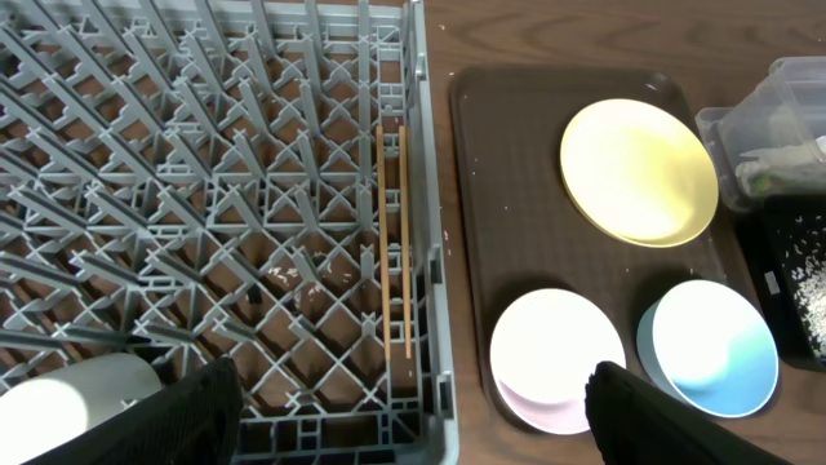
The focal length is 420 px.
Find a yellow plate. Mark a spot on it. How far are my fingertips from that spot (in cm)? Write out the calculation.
Where the fingertips would meet: at (412, 381), depth: about 9.5 cm
Yellow plate: at (638, 168), depth: about 48.5 cm
Ahead = object depth - fingertip depth = 48.5 - 9.5 = 39.0 cm
Right of the fingertips: about 25.9 cm
Down from the fingertips: about -10.9 cm
Straight-line distance = sqrt(ahead^2 + right^2 + down^2) = sqrt(39.0^2 + 25.9^2 + (-10.9)^2) = 48.1 cm
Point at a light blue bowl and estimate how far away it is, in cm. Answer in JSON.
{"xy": [706, 350], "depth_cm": 41.7}
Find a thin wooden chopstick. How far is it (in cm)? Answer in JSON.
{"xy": [403, 129], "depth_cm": 45.4}
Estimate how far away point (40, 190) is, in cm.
39.4
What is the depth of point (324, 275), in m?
0.408
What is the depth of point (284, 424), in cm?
35.3
